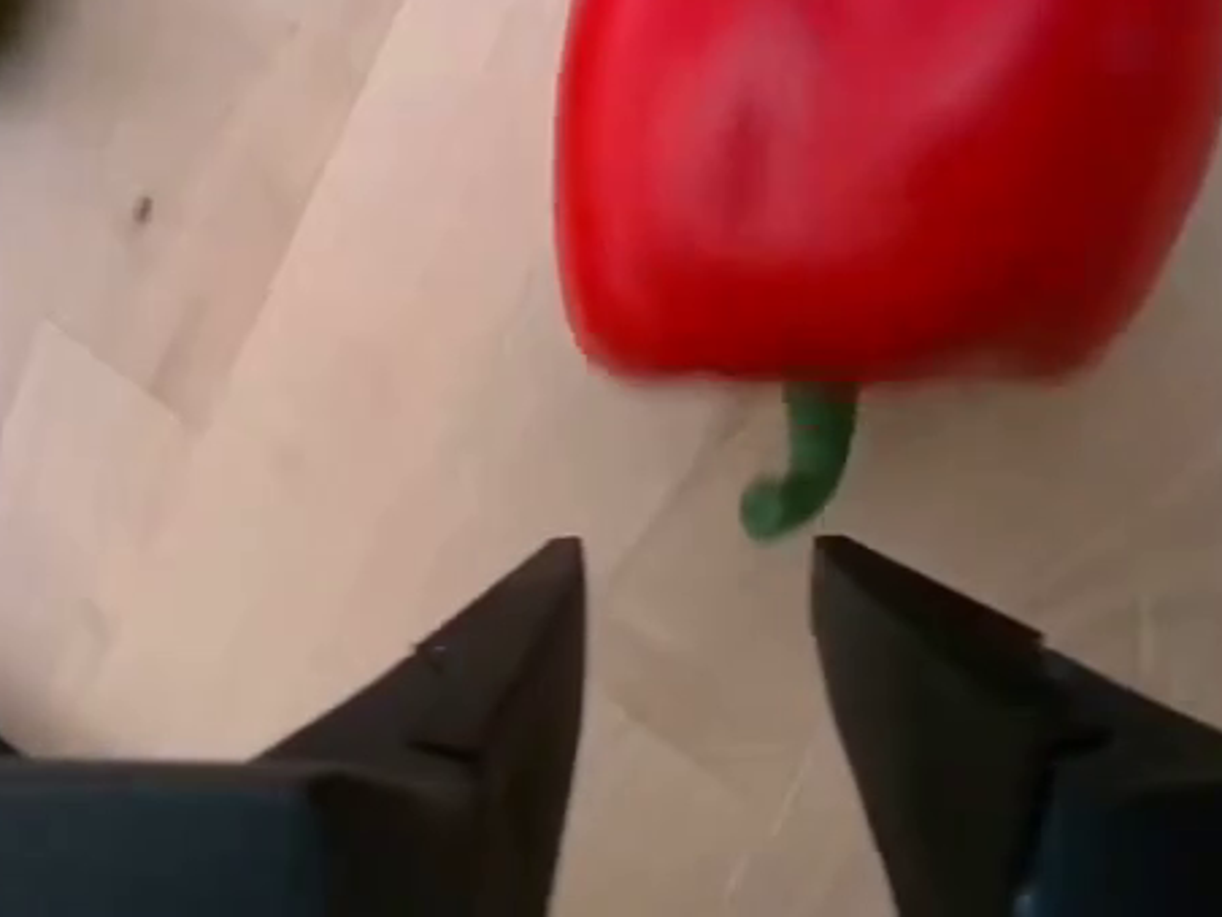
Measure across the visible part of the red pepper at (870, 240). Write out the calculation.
Physical size: about 6.4 cm
Edges: (558, 240), (1171, 240)
Apparent size = 1171 - 558 = 613 px
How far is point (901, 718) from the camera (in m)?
0.081
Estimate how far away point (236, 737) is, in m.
0.210
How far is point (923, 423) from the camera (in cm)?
15.4
